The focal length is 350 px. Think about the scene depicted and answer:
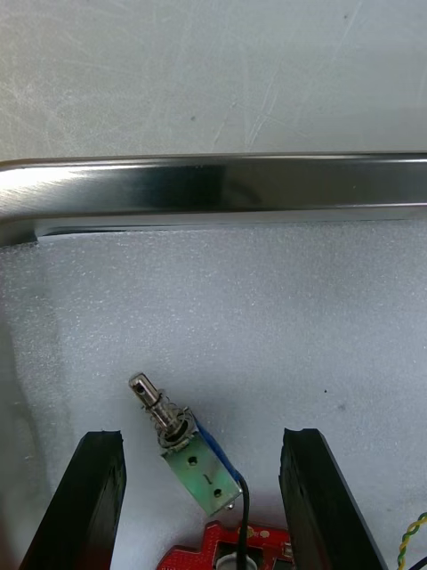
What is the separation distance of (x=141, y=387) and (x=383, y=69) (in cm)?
11.9

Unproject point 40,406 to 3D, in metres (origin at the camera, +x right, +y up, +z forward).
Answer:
(-0.054, -0.042, 0.113)

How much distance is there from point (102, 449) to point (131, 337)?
1.28 inches

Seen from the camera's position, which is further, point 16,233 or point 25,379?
point 25,379

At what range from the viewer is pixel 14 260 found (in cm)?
9.9

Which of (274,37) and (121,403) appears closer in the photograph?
(274,37)

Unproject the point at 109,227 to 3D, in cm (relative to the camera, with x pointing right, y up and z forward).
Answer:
(-2.6, 1.3, 9.6)

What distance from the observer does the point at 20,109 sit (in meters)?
0.09

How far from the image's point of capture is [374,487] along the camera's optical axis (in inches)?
5.38

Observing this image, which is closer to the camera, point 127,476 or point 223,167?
point 223,167

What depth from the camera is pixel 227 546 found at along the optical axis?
0.13m

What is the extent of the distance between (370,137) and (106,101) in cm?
7.7

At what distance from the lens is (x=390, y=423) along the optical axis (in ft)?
0.42

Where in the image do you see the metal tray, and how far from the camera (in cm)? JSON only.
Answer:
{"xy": [214, 183], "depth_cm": 7.3}

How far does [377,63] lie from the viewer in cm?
9.8

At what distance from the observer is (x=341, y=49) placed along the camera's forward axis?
3.80 inches

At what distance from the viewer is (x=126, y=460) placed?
12.3cm
